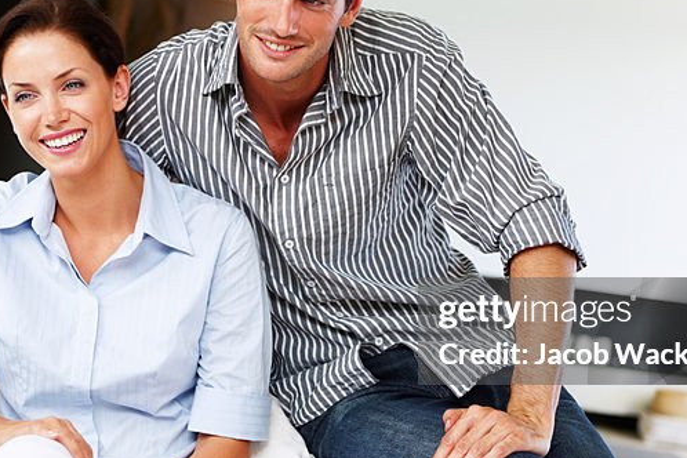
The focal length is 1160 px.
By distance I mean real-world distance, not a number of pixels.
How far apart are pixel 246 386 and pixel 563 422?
0.64 metres

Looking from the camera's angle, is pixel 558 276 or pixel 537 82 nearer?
pixel 558 276

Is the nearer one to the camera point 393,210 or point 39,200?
point 39,200

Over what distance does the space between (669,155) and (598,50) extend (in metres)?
0.80

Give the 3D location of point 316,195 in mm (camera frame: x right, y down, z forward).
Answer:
(-51, -64, 2201)

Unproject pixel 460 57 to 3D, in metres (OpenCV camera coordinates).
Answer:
(0.23, -0.34, 2.33)

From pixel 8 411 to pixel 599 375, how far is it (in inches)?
241

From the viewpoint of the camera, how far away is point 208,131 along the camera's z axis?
2227 millimetres

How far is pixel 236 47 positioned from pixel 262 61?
132 mm

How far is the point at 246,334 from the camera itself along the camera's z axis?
200cm

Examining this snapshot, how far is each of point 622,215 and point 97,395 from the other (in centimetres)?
585

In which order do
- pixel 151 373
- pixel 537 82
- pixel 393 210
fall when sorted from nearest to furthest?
1. pixel 151 373
2. pixel 393 210
3. pixel 537 82

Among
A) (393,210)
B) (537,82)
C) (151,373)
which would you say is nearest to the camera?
(151,373)

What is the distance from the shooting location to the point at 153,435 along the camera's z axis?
198 centimetres

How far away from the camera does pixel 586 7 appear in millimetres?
7397

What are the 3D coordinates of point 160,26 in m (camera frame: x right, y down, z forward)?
(-1.50, -1.66, 9.44)

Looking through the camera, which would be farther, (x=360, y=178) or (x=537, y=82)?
(x=537, y=82)

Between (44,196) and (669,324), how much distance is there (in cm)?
624

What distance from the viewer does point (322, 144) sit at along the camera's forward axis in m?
2.22

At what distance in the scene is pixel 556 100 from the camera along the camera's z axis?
24.0 ft

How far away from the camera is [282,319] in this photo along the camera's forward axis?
230 centimetres

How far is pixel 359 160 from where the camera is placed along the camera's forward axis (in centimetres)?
222

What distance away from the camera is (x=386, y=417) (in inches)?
82.4
